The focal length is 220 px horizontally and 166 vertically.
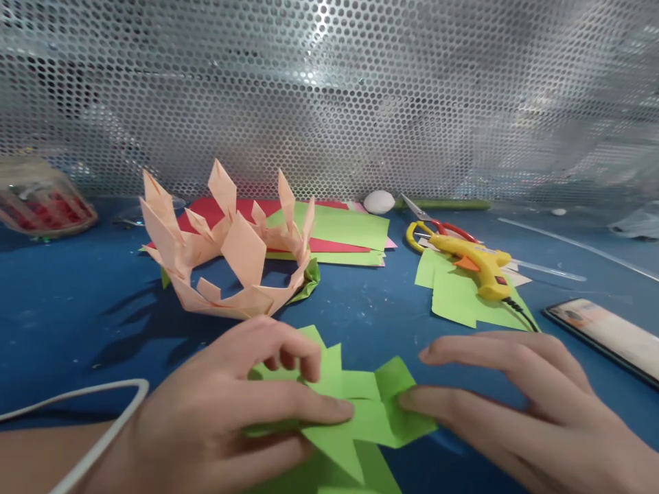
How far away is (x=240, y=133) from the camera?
347 mm

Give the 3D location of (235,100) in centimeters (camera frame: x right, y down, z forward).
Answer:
(-14.0, -28.8, 31.5)

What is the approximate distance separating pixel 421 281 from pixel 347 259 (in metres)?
0.098

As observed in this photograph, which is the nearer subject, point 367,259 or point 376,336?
point 376,336

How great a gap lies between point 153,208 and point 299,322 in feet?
0.596

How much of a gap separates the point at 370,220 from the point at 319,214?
9.8 cm

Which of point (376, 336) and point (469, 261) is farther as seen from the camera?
point (469, 261)

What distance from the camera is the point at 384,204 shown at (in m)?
0.429

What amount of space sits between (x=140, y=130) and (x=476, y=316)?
1.861 ft

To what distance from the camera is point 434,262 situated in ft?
1.014

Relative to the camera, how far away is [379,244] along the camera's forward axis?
0.332m

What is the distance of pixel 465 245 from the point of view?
31.2cm

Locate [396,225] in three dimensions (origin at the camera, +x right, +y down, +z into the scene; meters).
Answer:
(0.122, -0.052, 0.404)

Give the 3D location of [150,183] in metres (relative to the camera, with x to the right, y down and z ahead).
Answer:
(-0.136, -0.064, 0.160)

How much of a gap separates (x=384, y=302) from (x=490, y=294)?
12.2cm

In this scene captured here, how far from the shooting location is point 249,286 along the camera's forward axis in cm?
15.5

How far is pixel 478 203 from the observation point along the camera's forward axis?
525 mm

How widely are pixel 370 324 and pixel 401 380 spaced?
0.072 metres

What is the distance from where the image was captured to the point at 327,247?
31.2 centimetres

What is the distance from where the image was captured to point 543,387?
95mm
